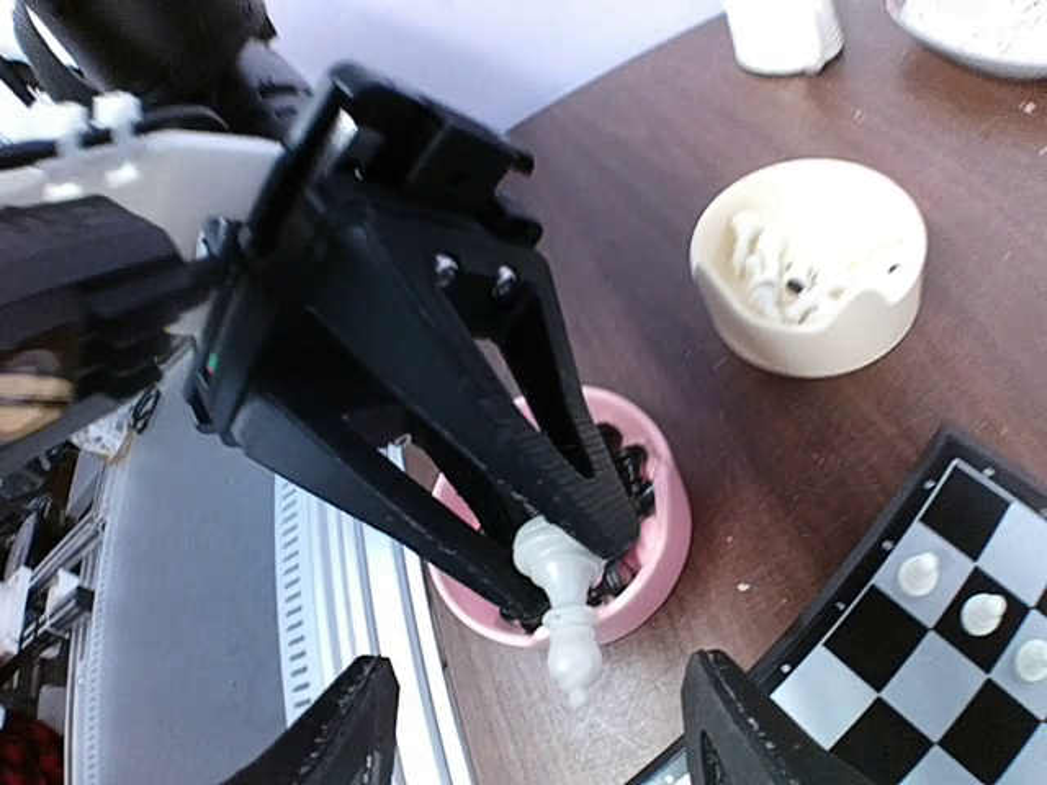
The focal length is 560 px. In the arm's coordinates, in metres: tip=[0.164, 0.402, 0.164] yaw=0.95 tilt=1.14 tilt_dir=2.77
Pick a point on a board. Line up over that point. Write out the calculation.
Board: pixel (877, 671)
Going straight down, the gripper lands at: (541, 685)
Offset right in the image ≈ 0.071 m
Offset up in the image ≈ 0.002 m
Image right, in the arm's axes = (cos(yaw), sin(yaw)) = (cos(0.95), sin(0.95)) = (0.582, 0.813)
Image up, in the arm's axes = (-sin(yaw), cos(yaw)) = (-0.813, 0.582)
Move = offset right · image right + offset up · image up = 0.071 · (0.582, 0.813) + 0.002 · (-0.813, 0.582) = (0.040, 0.059) m
Goal = tip + move = (0.164, 0.402) + (0.040, 0.059) = (0.204, 0.461) m
Length of the move = √(0.040² + 0.059²) = 0.071 m
Lined up before moving (within 0.02 m)? 0.071 ≥ 0.02, so no
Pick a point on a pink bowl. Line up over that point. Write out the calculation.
Pink bowl: pixel (656, 556)
Going straight down, the gripper lands at: (541, 685)
Offset right in the image ≈ -0.004 m
Offset up in the image ≈ 0.062 m
Image right, in the arm's axes = (cos(yaw), sin(yaw)) = (cos(0.95), sin(0.95)) = (0.582, 0.813)
Image up, in the arm's axes = (-sin(yaw), cos(yaw)) = (-0.813, 0.582)
Move = offset right · image right + offset up · image up = -0.004 · (0.582, 0.813) + 0.062 · (-0.813, 0.582) = (-0.053, 0.033) m
Goal = tip + move = (0.164, 0.402) + (-0.053, 0.033) = (0.111, 0.435) m
Length of the move = √((-0.053)² + 0.033²) = 0.062 m
Lined up before moving (within 0.02 m)? 0.062 ≥ 0.02, so no
